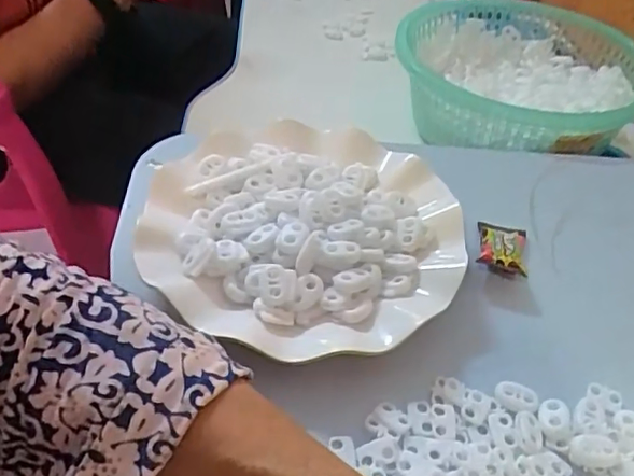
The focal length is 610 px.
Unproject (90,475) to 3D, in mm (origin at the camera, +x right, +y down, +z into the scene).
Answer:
(-83, 88, 228)

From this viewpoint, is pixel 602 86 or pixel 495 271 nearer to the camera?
pixel 495 271

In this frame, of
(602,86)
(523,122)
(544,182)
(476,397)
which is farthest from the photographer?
(602,86)

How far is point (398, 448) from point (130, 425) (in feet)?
0.40

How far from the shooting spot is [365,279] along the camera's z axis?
0.33m

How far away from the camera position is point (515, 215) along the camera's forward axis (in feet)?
1.32

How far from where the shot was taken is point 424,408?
29.9 cm

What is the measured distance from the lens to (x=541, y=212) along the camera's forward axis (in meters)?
0.41

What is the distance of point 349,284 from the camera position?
322mm

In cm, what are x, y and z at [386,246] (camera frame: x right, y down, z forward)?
(4.1, 0.5, 35.4)

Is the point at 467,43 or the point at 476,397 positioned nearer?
the point at 476,397

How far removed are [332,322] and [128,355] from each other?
0.11m

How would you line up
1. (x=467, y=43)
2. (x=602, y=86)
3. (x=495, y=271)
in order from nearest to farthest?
(x=495, y=271), (x=602, y=86), (x=467, y=43)

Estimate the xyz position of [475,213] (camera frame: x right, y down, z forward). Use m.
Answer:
(0.106, -0.016, 0.401)

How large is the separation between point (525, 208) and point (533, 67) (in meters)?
0.28

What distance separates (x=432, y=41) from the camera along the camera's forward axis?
0.62m

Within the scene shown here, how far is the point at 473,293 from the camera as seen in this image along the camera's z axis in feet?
1.11

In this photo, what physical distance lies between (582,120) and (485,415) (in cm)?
29.2

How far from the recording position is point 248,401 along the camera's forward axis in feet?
0.78

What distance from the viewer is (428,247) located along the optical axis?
0.36m

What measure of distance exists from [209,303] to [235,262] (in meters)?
0.03

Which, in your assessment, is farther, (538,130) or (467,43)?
(467,43)

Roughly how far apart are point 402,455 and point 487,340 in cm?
8.7
